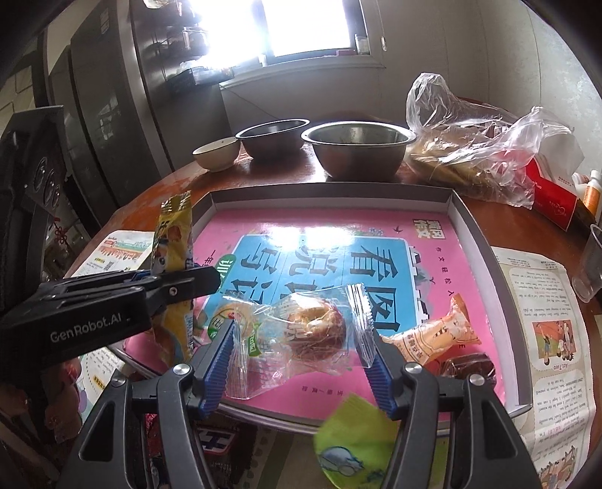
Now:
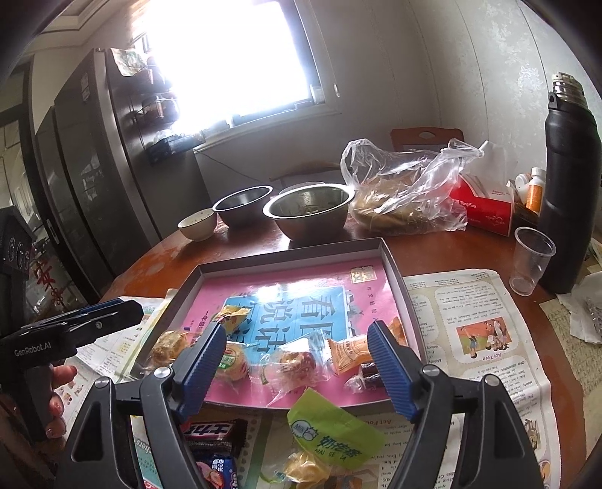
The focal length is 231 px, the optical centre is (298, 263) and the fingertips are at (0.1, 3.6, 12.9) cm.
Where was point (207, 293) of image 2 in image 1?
[216, 228]
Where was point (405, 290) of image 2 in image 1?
[495, 261]
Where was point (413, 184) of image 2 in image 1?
[493, 138]
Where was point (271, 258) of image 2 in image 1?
[306, 191]
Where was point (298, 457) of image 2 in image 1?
out of view
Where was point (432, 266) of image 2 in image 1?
[497, 240]
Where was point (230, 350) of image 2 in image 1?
[237, 313]
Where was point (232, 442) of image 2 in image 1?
[232, 463]
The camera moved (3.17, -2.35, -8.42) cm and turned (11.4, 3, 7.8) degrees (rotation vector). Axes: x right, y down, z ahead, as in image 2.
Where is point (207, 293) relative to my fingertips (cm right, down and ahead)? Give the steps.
Same point in image 1: (216, 228)
Lens distortion: small
With the camera's turn undone = (216, 228) rotated by (-11.4, -3, -7.8) degrees = (202, 286)
Parallax in y = 286 − 293 = -7 px, too small to triangulate
Depth by eye ≈ 34.0 cm
Right of the camera ≈ -14.3 cm
Down from the camera ≈ 4.8 cm
Offset = (right, down, depth) − fingertips = (-14.3, 4.8, 34.0) − (0.1, 3.6, 12.9) = (-14.4, 1.2, 21.1) cm
Between the fingers? no
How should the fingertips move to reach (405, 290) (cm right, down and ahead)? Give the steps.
Same point in image 1: (495, 261)
Lens distortion: too large to triangulate
Depth by eye ≈ 22.1 cm
Right of the camera ≈ 11.1 cm
Down from the camera ≈ 2.9 cm
Offset = (right, down, depth) − fingertips = (11.1, 2.9, 22.1) − (0.1, 3.6, 12.9) = (11.0, -0.7, 9.2) cm
Between the fingers? no
